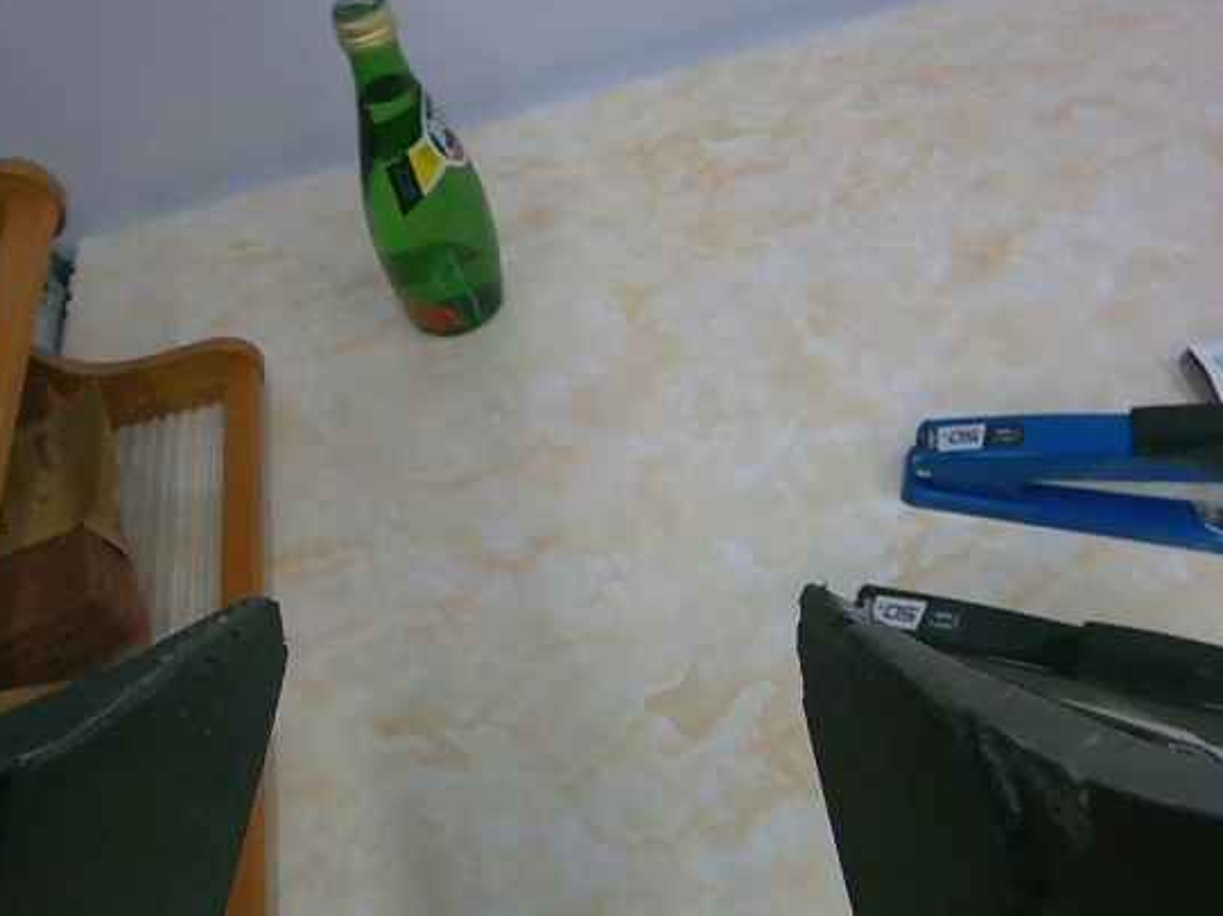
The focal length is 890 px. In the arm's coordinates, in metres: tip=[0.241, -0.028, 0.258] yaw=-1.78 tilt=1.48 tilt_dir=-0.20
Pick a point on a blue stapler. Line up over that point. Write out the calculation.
Blue stapler: pixel (1147, 476)
Going straight down, the gripper lands at: (647, 901)
Error right in the picture ≈ 0.221 m
Error up in the picture ≈ 0.149 m
Picture right, in the arm's axes = (cos(yaw), sin(yaw)) = (cos(-1.78), sin(-1.78)) = (-0.208, -0.978)
Picture up, in the arm's axes = (-sin(yaw), cos(yaw)) = (0.978, -0.208)
Move = error right × picture right + error up × picture up = 0.221 × (-0.208, -0.978) + 0.149 × (0.978, -0.208) = (0.100, -0.247) m
Target = tip + move = (0.241, -0.028) + (0.100, -0.247) = (0.341, -0.275) m
Distance to move = √(0.100² + (-0.247)²) = 0.266 m
Lined up to begin with (within 0.02 m)? 0.266 ≥ 0.02, so no
